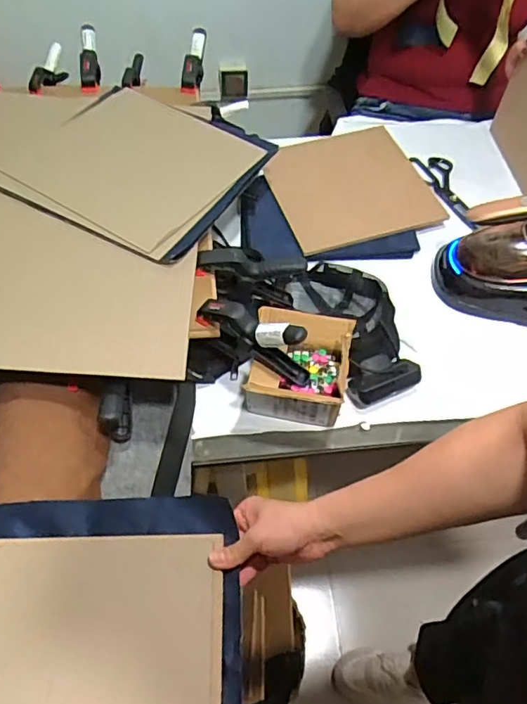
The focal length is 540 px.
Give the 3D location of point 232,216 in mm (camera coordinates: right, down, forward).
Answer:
(-60, -260, 1048)

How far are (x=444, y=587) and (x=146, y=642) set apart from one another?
1010 mm

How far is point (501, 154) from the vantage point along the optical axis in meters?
1.173

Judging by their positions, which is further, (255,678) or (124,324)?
(255,678)

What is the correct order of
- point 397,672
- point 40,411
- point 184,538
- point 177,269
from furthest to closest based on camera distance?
point 397,672
point 177,269
point 40,411
point 184,538

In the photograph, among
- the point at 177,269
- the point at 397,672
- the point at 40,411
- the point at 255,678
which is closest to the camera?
the point at 40,411

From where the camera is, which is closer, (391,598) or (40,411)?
(40,411)

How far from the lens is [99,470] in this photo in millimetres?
680

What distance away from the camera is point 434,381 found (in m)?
0.968

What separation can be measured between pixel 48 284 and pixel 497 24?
114.6 centimetres

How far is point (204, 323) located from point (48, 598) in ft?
1.237

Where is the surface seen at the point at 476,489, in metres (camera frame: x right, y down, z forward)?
(0.185, 0.119, 0.471)

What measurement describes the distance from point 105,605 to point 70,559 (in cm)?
5.9

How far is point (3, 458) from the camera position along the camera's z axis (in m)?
0.624

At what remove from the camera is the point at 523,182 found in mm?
1233

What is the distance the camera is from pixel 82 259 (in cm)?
73.4

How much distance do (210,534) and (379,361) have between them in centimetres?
36.3

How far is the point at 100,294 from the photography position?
0.706m

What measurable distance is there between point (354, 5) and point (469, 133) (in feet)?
1.671

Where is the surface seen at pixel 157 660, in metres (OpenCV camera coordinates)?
(-0.101, 0.295, 0.513)

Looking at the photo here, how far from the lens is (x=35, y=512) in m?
0.586

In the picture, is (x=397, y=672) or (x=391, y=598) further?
(x=391, y=598)

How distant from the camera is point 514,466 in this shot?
0.456 m
